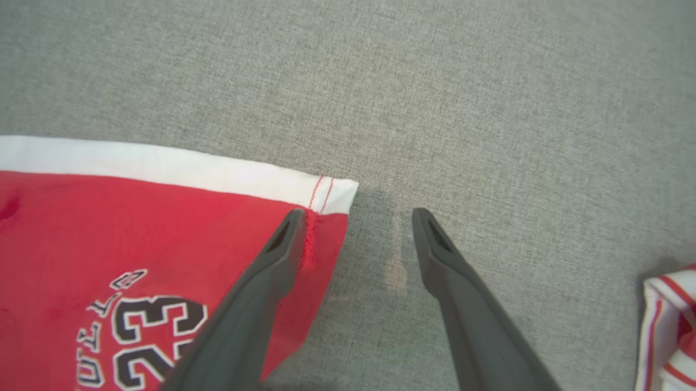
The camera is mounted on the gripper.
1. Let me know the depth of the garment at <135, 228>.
11 cm
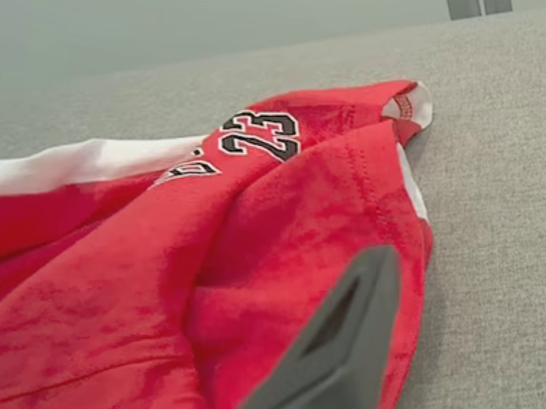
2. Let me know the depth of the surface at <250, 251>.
27 cm
